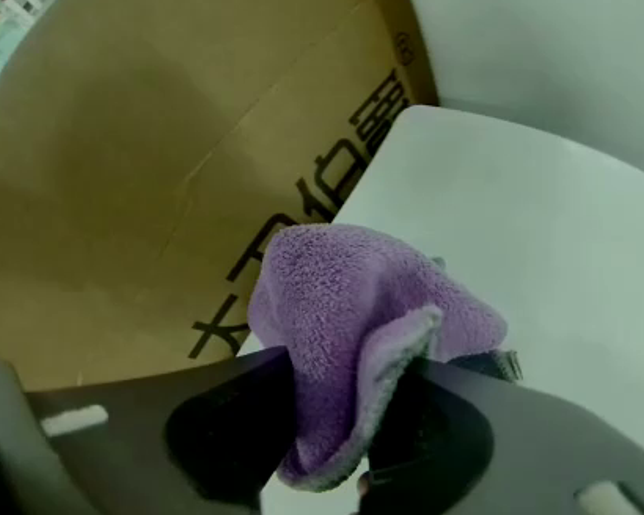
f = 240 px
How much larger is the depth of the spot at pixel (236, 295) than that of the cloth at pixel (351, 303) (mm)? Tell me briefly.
Looks like 119 mm.
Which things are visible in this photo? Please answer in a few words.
Purple cloth, cardboard box, white surface, gripper jaws.
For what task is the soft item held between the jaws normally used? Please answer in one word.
Cleaning
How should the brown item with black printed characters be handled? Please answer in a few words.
Keep dry; avoid crushing it.
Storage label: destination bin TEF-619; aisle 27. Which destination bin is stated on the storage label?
The stated destination bin is TEF-619.
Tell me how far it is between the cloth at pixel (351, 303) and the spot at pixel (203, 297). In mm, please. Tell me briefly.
Somewhere around 147 mm.
